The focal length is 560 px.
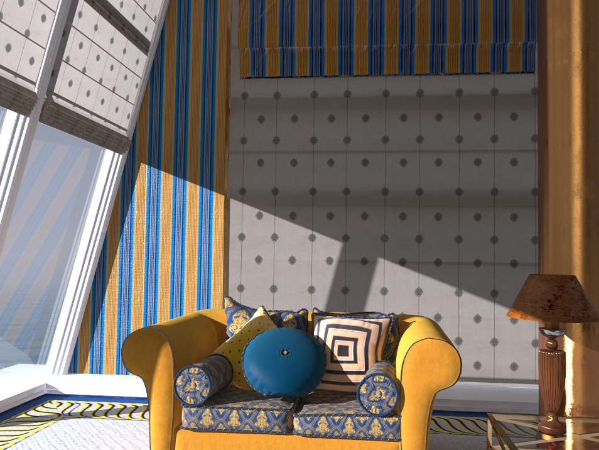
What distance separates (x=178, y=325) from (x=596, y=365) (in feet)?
7.86

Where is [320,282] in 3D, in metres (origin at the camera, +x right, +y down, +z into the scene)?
(0.19, 0.53, 5.09)

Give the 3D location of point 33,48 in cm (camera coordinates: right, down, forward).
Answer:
(-176, -117, 375)

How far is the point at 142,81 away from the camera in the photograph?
528cm

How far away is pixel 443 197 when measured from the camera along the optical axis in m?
4.98

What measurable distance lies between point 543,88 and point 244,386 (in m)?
2.55

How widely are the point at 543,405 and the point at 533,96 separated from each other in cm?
284

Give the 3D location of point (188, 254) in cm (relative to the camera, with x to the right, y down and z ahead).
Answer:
(-103, 27, 522)

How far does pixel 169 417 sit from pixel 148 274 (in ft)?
7.94

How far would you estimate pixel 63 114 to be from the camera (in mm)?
4175

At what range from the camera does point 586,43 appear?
3160 millimetres

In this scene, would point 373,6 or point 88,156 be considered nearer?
point 373,6

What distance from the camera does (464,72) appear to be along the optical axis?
496 cm

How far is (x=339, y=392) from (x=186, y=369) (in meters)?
0.90

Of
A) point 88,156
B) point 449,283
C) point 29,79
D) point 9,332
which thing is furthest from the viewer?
point 88,156

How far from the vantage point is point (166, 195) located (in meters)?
5.28

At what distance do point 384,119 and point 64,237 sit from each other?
86.2 ft

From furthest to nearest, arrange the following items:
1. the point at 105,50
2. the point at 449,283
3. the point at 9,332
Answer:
the point at 9,332 → the point at 449,283 → the point at 105,50

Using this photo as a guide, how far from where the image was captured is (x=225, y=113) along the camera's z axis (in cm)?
526

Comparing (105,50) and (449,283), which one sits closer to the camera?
(105,50)

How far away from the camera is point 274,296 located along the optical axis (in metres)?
5.13

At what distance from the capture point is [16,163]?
385 cm

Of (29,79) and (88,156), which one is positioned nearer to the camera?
(29,79)
